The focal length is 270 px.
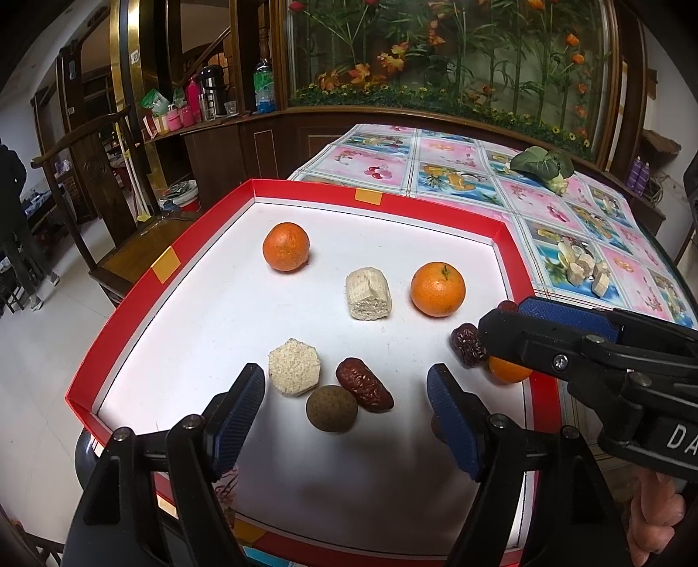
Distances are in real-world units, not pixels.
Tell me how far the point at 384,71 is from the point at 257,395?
135.8cm

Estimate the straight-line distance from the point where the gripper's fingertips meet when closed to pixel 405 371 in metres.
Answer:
0.032

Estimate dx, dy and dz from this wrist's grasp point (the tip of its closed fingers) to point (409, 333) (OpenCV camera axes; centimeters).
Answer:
(3.7, -1.3, 2.3)

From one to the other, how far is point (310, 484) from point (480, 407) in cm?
7.8

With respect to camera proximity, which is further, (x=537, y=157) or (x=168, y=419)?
(x=537, y=157)

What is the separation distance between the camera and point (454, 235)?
0.232m

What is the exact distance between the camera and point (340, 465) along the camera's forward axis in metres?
0.102

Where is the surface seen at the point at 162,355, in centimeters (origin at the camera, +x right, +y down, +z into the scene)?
(-11.2, 3.7, 13.4)

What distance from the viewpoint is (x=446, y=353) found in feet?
0.472

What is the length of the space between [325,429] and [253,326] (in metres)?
0.078

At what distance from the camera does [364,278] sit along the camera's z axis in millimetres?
149

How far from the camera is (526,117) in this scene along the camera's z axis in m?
0.880

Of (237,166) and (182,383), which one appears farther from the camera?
(237,166)

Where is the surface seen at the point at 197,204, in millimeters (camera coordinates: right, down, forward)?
(-928, -567, 1432)

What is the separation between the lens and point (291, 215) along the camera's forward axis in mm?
241

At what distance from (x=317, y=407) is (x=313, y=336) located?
0.170 ft

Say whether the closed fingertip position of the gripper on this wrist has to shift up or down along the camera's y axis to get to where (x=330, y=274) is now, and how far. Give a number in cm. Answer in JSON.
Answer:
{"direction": "up", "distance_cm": 4.9}

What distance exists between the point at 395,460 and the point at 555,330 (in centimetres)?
8.6

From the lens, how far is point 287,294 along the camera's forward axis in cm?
17.1

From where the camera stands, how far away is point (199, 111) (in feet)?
3.794

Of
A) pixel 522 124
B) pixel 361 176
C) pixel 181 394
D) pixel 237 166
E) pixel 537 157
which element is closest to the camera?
pixel 181 394

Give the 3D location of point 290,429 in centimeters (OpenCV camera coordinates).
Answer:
(-2.6, 6.3, 11.3)

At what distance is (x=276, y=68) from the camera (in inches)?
36.58

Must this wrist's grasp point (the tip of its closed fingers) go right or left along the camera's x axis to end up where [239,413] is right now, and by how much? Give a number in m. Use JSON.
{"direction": "left", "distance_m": 0.038}

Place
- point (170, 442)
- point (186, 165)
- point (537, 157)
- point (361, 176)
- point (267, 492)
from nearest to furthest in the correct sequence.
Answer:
point (170, 442)
point (267, 492)
point (361, 176)
point (537, 157)
point (186, 165)

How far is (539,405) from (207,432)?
0.502 feet

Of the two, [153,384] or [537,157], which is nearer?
[153,384]
